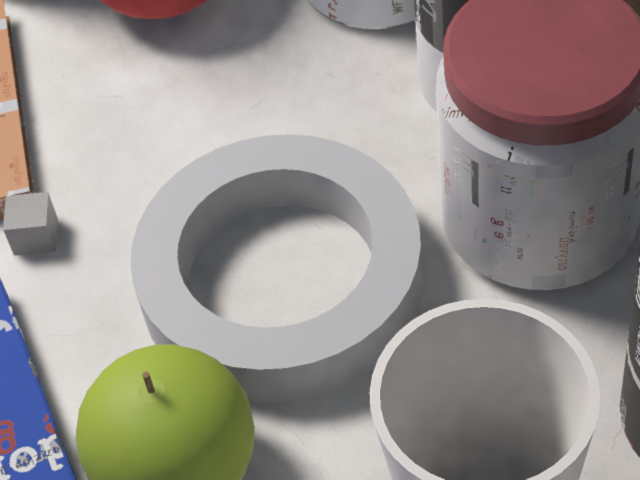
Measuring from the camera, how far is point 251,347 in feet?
1.87

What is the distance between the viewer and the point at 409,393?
1.595ft

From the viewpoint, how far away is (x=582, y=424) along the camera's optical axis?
0.46 meters

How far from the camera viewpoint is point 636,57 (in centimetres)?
53.5

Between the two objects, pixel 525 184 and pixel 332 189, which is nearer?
pixel 525 184

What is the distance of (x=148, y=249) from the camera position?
0.60 m

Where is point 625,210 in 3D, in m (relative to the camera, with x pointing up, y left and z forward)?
(0.011, -0.114, 0.577)

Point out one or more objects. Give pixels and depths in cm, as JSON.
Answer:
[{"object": "jar", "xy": [540, 138], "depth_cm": 53.0}, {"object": "cube", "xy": [30, 223], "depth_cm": 62.3}]

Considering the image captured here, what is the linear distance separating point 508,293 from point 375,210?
61 mm

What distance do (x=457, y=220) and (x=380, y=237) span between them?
3.0 cm

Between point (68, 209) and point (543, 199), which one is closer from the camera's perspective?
point (543, 199)

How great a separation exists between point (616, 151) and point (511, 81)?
45 mm

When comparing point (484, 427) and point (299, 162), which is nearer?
point (484, 427)

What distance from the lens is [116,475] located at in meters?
0.52

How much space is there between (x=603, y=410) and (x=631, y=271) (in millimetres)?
64

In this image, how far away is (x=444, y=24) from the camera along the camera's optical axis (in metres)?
0.61

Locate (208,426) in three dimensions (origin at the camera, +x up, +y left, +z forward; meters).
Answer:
(-0.063, 0.038, 0.521)

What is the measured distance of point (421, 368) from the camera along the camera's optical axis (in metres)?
0.48
